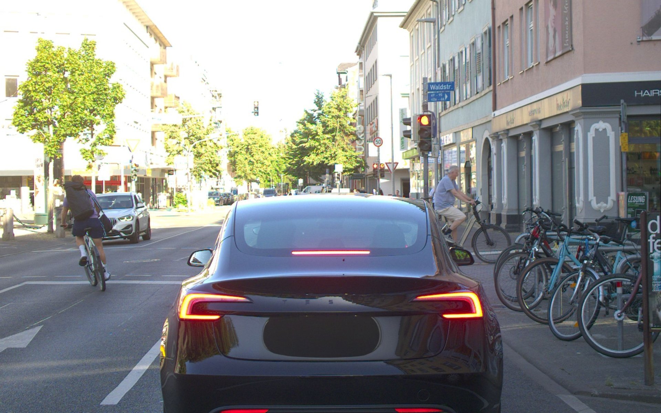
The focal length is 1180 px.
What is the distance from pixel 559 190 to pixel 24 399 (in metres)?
25.2

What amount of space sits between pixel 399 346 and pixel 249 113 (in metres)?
59.3

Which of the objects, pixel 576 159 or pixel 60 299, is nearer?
pixel 60 299

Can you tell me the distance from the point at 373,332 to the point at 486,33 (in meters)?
39.2

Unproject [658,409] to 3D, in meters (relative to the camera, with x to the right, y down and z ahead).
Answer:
(2.27, 1.42, 8.12)

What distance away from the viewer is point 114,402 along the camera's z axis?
8.39 m

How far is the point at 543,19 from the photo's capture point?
110 feet

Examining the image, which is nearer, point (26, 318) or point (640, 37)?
point (26, 318)

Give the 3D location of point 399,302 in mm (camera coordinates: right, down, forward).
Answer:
(348, 487, 5758)

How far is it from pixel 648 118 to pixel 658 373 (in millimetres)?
19541

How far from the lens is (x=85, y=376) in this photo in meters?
9.49

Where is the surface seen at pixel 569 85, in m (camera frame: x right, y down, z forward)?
(6.05, -2.91, 29.61)

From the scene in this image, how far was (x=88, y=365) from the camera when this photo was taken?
10.0 metres

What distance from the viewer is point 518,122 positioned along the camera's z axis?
3675 cm

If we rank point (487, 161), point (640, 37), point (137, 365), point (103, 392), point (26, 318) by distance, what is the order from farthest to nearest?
point (487, 161), point (640, 37), point (26, 318), point (137, 365), point (103, 392)

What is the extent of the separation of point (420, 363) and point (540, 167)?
97.8 feet

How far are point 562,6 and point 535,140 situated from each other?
561cm

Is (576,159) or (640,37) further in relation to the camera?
(576,159)

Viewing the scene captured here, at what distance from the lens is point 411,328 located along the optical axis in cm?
587

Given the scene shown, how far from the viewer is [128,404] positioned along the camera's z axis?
8.37 m

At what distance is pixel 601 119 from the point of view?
27.2 metres

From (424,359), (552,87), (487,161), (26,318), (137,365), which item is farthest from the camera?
(487,161)

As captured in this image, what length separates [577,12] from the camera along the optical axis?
28.7 m
